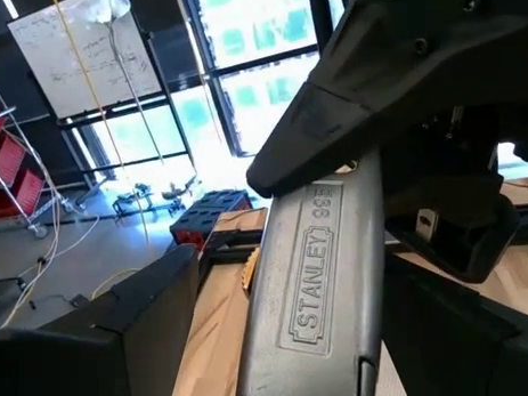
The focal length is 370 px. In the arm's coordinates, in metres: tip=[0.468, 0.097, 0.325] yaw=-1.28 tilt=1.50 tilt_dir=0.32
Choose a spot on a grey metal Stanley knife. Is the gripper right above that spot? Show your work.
Grey metal Stanley knife: pixel (317, 292)
Going straight down, the gripper lands at: (280, 267)
Gap right in the image ≈ 0.008 m
Gap up in the image ≈ -0.028 m
Image right, in the arm's axes = (cos(yaw), sin(yaw)) = (cos(-1.28), sin(-1.28)) = (0.287, -0.958)
Image up, in the arm's axes = (-sin(yaw), cos(yaw)) = (0.958, 0.287)
Move = gap right × image right + gap up × image up = 0.008 × (0.287, -0.958) + (-0.028) × (0.958, 0.287) = (-0.025, -0.016) m
Target = tip + move = (0.468, 0.097) + (-0.025, -0.016) = (0.443, 0.081) m
Distance to move = √((-0.025)² + (-0.016)²) = 0.030 m
Lined up (within 0.02 m)? 0.030 ≥ 0.02, so no
